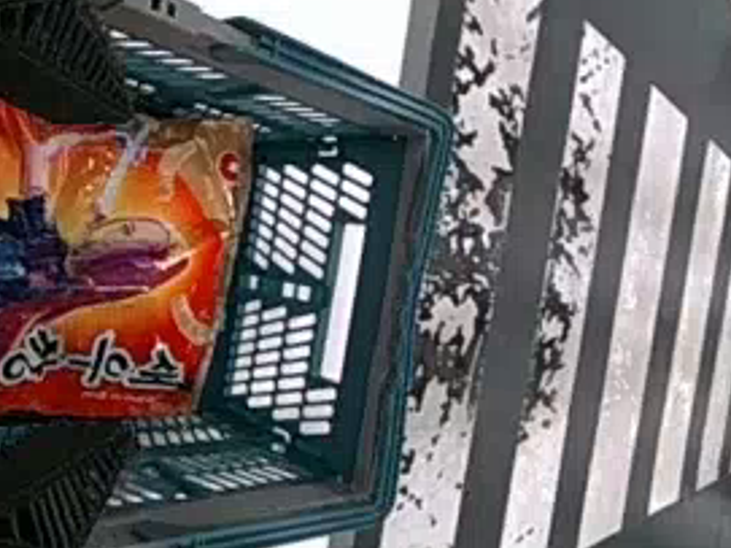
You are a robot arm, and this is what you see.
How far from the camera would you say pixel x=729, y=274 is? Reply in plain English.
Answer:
The camera is 4.11 m from pixel x=729, y=274.
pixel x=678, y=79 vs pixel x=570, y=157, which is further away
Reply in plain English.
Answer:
Pixel x=678, y=79, it's more distant.
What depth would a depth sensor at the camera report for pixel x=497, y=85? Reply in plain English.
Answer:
Estimated at 1.90 m.
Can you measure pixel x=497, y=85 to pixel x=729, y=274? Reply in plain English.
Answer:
It's about 3.10 m.
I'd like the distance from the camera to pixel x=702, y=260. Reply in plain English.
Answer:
It's 3.66 m away.
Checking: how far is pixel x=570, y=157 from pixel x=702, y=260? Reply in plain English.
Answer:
They're about 1.89 m apart.
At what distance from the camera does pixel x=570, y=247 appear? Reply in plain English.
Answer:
About 2.39 m.
